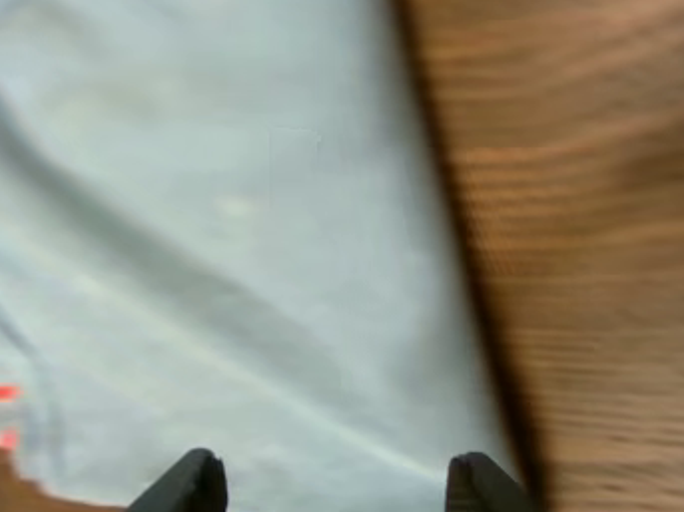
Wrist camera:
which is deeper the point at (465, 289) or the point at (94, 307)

The point at (94, 307) is further.

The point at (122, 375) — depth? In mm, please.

Estimated at 240mm.

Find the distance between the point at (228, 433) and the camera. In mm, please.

The point at (228, 433) sits about 215mm away.

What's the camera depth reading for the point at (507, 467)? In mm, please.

Around 164mm.

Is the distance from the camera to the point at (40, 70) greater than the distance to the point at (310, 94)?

Yes

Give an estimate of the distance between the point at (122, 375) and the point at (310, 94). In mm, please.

It's about 140mm.

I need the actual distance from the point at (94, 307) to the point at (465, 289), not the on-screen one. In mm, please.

It's about 141mm.

